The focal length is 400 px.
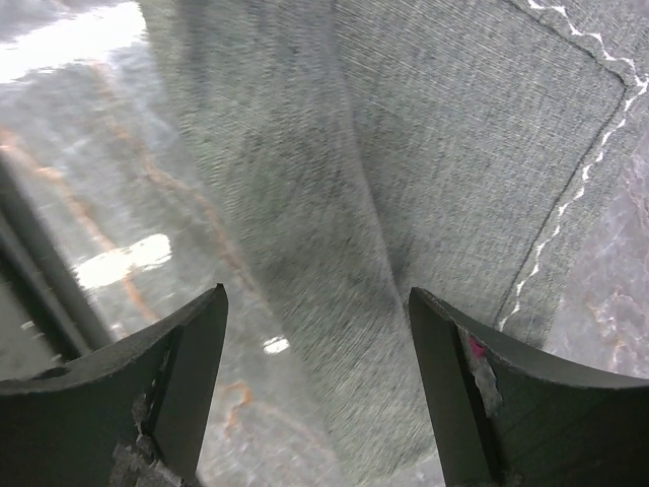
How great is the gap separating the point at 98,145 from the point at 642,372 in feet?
1.09

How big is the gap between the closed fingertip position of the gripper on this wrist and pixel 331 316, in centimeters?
2.9

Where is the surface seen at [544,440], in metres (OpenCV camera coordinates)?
(0.035, 0.031, 0.061)

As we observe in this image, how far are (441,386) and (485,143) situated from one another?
0.382ft

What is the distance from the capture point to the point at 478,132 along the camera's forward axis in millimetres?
177

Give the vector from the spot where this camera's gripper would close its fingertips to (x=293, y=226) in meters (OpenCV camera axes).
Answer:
(-0.010, -0.028, 0.016)

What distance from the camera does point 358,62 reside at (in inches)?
6.18

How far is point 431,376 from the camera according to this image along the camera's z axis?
123mm

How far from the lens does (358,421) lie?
187 mm

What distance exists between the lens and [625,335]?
0.24 m

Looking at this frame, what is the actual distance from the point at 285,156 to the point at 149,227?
0.06 meters

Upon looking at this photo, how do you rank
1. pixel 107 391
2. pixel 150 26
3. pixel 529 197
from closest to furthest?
1. pixel 107 391
2. pixel 150 26
3. pixel 529 197

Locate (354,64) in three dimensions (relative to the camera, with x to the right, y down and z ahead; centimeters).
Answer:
(1.3, -7.2, 15.7)

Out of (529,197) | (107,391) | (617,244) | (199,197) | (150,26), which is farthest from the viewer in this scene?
(617,244)

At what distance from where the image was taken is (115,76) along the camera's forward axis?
141 millimetres

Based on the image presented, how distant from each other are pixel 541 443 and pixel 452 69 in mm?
149

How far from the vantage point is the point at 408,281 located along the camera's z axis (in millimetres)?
194

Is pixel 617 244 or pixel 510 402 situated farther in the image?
pixel 617 244

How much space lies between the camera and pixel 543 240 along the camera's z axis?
203 millimetres

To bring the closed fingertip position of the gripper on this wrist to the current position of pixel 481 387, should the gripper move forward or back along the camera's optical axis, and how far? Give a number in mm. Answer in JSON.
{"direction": "back", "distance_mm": 64}

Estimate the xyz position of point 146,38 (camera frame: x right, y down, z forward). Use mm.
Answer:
(-62, -73, 139)

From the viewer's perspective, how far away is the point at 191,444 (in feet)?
0.36

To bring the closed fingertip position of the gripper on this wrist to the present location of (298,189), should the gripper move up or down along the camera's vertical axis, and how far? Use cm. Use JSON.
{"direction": "up", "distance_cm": 4.3}

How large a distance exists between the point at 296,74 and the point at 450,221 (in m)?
0.10

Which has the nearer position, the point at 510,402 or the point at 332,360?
the point at 510,402

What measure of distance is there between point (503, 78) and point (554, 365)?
0.457 ft

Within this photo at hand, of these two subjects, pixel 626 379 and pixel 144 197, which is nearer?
pixel 626 379
